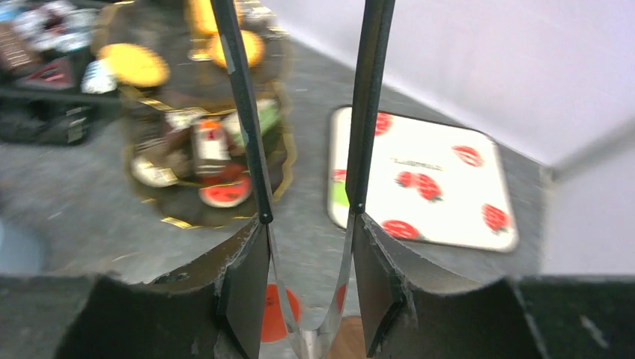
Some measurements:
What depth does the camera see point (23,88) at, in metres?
0.466 metres
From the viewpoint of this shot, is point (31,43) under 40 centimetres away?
No
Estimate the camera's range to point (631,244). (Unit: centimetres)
48.7 centimetres
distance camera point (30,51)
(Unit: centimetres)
48.4 centimetres
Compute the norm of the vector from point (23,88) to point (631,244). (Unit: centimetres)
93.1 centimetres
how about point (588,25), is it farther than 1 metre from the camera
No
